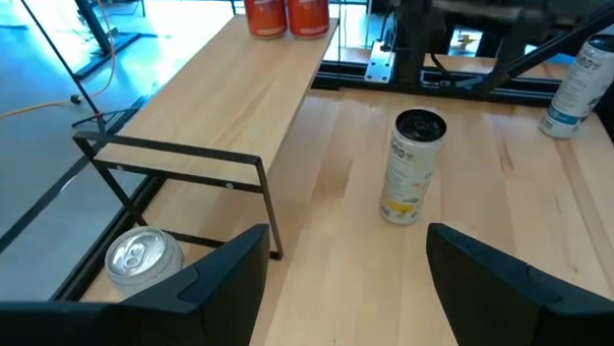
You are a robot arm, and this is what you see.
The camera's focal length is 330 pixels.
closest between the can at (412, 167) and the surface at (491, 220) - The can at (412, 167).
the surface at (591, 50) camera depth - 45.5 cm.
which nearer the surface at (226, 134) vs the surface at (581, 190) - The surface at (226, 134).
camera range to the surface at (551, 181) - 48.7 cm.
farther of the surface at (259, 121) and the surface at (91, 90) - The surface at (91, 90).
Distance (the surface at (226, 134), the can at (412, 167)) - 21.3 cm.
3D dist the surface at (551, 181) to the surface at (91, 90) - 282.3 cm.
